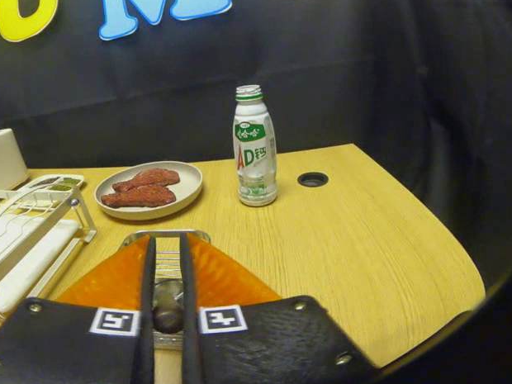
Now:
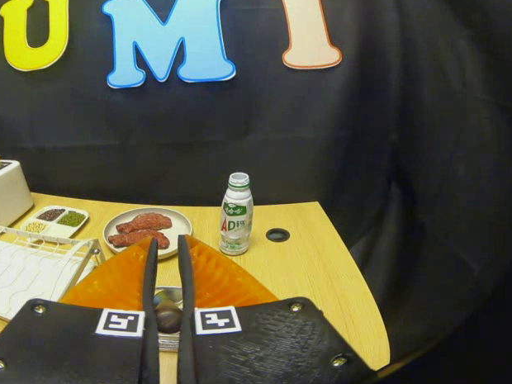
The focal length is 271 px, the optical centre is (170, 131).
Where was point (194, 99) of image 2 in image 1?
[192, 39]
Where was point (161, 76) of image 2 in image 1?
[154, 19]
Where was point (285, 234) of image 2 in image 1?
[322, 179]
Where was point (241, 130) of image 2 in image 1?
[250, 66]
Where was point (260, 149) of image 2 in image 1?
[274, 84]
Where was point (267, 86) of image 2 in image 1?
[268, 16]
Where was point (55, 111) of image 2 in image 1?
[50, 75]
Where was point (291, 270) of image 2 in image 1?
[339, 217]
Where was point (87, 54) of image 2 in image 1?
[78, 14]
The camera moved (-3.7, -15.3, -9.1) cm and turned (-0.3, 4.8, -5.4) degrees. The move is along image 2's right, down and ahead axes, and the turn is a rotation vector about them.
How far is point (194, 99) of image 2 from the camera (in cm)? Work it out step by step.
Match in image 1: (192, 39)
Lens distortion: too large to triangulate
Depth by eye ≈ 69.7 cm
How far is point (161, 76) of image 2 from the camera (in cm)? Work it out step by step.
Match in image 1: (154, 19)
Lens distortion: too large to triangulate
Depth by eye ≈ 70.1 cm
